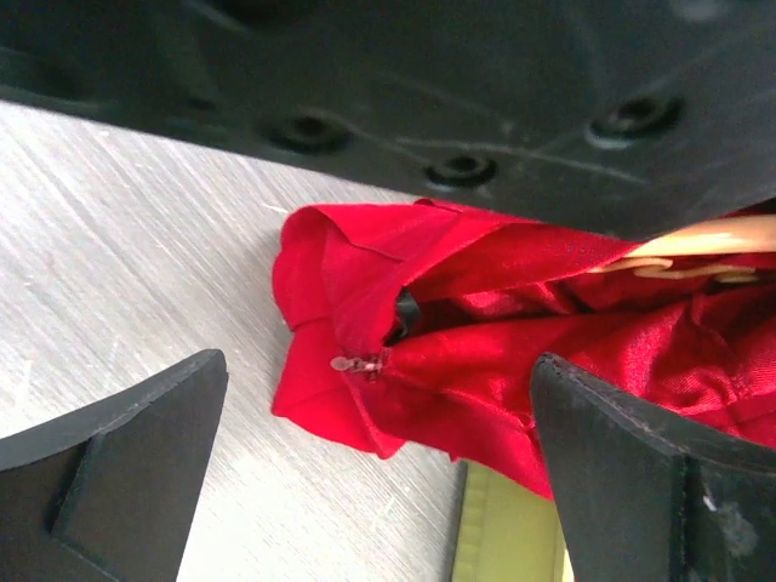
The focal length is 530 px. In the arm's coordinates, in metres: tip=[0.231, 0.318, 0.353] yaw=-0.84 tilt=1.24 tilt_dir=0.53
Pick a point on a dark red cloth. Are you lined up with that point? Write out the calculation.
Dark red cloth: pixel (752, 357)
Going straight down, the gripper lands at: (165, 430)
Offset right in the image ~ 0.152 m
Offset up in the image ~ 0.012 m
Image right, in the arm's axes = (cos(yaw), sin(yaw)) = (cos(-0.84), sin(-0.84)) = (0.667, -0.745)
Image up, in the arm's axes = (-sin(yaw), cos(yaw)) = (0.745, 0.667)
Move = offset right * image right + offset up * image up = 0.152 * (0.667, -0.745) + 0.012 * (0.745, 0.667) = (0.110, -0.105) m
New position = tip + move = (0.231, 0.318) + (0.110, -0.105) = (0.341, 0.213) m
Distance to move = sqrt(0.110**2 + (-0.105)**2) = 0.152 m
Lined up (within 0.02 m)? 0.152 >= 0.02, so no
